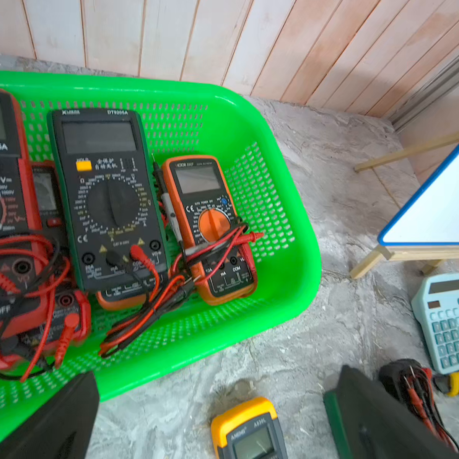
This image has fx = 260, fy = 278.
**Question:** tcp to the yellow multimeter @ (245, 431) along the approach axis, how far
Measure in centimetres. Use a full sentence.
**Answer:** Only counting the approach direction, the yellow multimeter @ (245, 431) is forward of the fingertip plane by 8.3cm.

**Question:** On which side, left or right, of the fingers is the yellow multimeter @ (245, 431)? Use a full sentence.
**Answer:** For alignment with the yellow multimeter @ (245, 431), the direction of travel is right.

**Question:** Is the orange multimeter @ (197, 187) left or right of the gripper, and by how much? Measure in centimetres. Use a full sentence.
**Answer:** The arm's lateral step to align the jaws with the orange multimeter @ (197, 187) is 2.4cm to the left.

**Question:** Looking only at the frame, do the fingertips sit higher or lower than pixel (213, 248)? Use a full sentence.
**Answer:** In the frame, the fingertips appear lower than pixel (213, 248).

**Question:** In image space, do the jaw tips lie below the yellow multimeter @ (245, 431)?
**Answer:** No.

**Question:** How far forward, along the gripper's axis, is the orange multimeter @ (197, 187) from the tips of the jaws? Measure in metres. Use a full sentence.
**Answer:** The orange multimeter @ (197, 187) lies ahead of the gripper tips, along the gripper axis, by 0.238m.

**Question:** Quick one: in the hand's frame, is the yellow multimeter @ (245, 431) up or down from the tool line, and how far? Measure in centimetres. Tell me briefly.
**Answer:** Move 19.0cm down.

